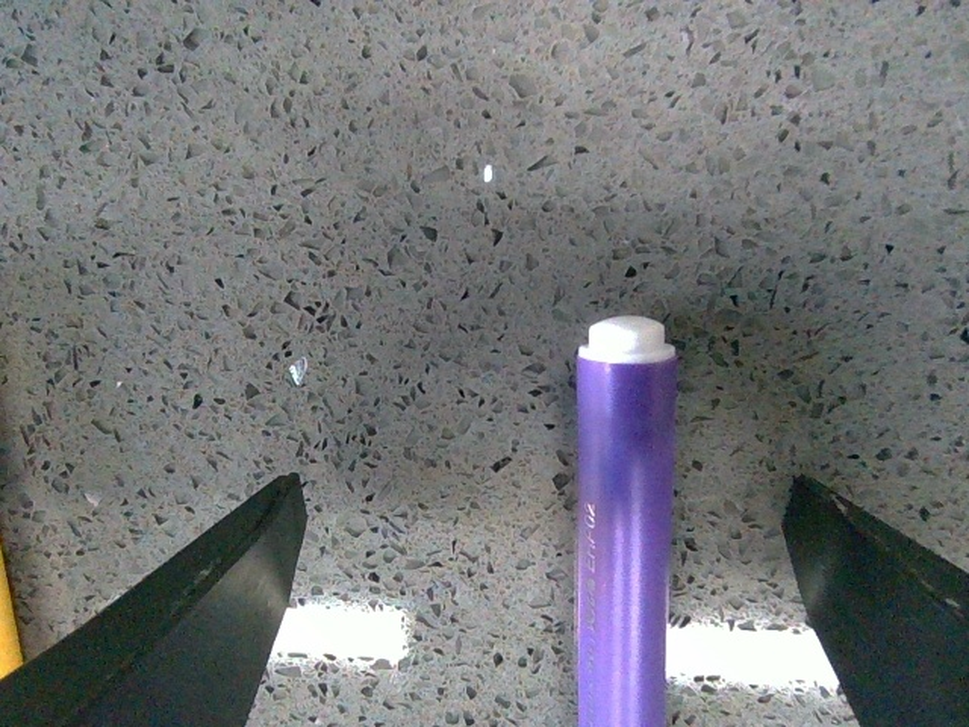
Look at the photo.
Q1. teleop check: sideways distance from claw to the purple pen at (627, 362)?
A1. right 1.2 cm

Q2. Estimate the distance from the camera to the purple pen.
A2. about 9.0 cm

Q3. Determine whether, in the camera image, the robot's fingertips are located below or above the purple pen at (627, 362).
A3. below

